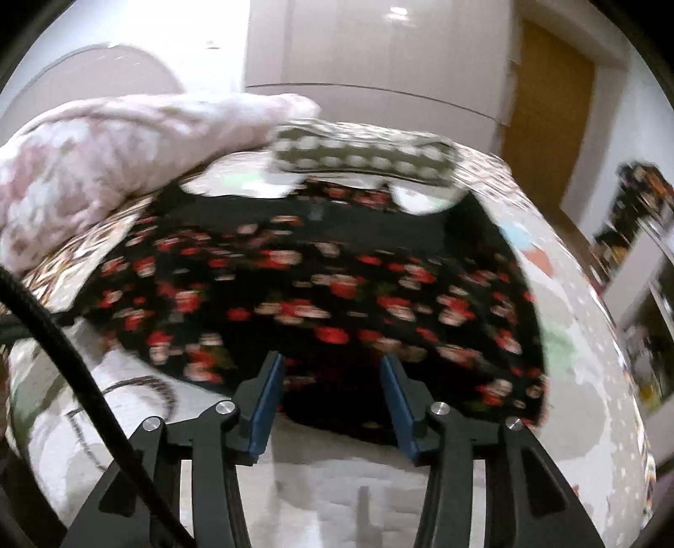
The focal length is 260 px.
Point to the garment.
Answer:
(320, 291)

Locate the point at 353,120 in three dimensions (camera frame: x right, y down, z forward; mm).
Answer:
(174, -1385, 1788)

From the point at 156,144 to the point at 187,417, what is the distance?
546 mm

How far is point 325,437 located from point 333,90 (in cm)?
227.1

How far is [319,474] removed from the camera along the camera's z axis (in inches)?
5.50

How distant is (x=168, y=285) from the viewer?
0.177m

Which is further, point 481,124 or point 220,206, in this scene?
point 481,124

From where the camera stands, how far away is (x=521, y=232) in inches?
16.40

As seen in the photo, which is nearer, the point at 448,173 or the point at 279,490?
the point at 279,490

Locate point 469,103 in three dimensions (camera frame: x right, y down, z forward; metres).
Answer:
(1.071, -1.461, 1.414)

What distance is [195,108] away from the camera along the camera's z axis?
440mm

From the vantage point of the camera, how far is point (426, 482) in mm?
134

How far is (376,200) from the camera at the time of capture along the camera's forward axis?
0.364 m

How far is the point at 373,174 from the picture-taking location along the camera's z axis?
517 mm

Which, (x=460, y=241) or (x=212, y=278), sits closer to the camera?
(x=212, y=278)

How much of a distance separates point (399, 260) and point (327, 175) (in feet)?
1.185

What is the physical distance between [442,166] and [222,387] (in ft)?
1.821

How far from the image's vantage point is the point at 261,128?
679mm
